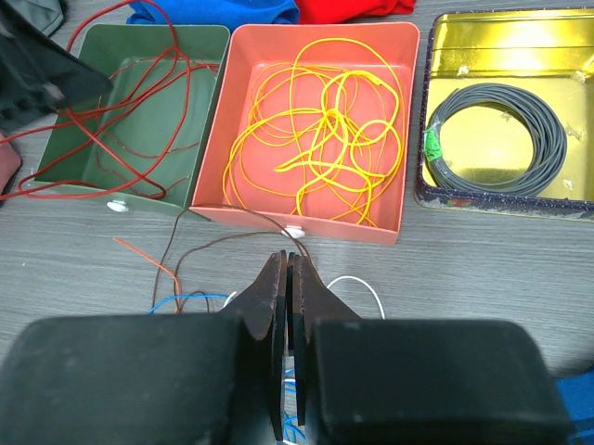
Quick sanity check: the surface at [255, 203] more than 0.8 meters out from the camera? Answer yes or no.
no
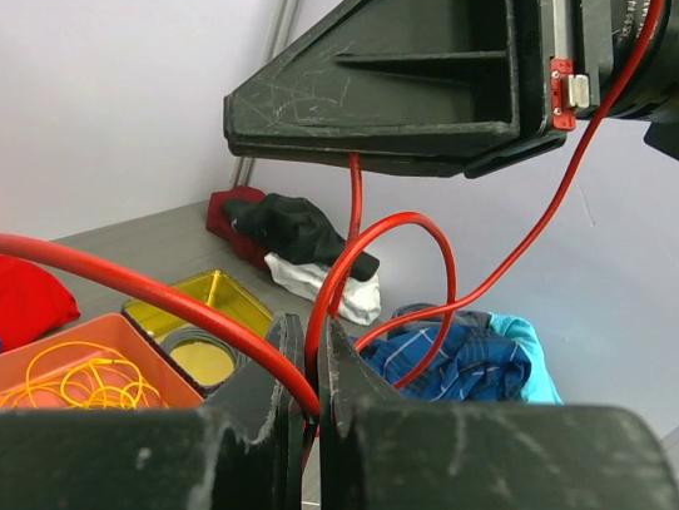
Quick sanity check: the surface at [376, 193] more than 0.5 meters out from the camera? Answer yes or no.
yes
